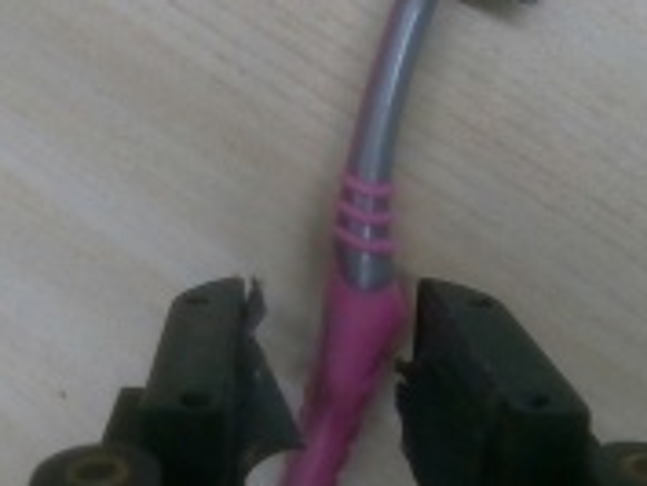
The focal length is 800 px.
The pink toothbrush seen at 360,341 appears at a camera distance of 0.10 m.
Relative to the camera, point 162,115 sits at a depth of 0.11 m.
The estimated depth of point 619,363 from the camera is 0.11 m.
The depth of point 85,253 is 0.12 m.
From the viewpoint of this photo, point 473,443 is 0.08 m away.
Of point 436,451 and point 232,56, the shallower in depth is point 436,451.
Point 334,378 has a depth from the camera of 0.10 m.
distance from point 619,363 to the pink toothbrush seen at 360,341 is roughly 0.04 m
